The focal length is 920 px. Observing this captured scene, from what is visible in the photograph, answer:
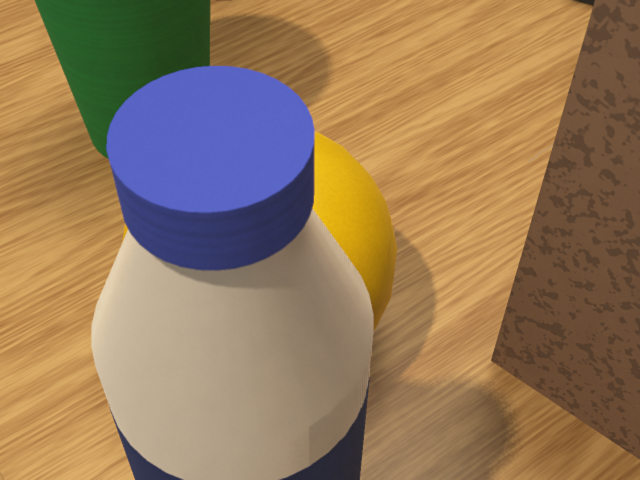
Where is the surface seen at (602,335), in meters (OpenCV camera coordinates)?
(0.076, 0.026, 0.247)

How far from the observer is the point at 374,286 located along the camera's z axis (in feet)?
0.815

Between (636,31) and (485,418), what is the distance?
0.137 metres

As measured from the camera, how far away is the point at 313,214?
152 millimetres

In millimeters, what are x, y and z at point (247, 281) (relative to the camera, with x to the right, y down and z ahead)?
(-11, 6, 139)

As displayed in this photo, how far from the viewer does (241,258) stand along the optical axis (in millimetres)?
132

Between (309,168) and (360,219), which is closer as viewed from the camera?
(309,168)

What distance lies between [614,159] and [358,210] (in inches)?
2.73

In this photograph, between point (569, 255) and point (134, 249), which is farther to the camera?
point (569, 255)

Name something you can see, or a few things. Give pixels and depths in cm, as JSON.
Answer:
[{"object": "bottle", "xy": [229, 290], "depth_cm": 13.9}]

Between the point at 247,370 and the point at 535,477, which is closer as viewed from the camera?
the point at 247,370

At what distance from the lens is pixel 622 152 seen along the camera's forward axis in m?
0.204

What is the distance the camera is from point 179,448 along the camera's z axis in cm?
15.6

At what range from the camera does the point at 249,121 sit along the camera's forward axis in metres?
0.134

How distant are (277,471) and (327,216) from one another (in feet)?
0.293

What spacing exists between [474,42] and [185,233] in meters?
0.289

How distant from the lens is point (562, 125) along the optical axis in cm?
21.1

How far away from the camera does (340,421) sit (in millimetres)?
166
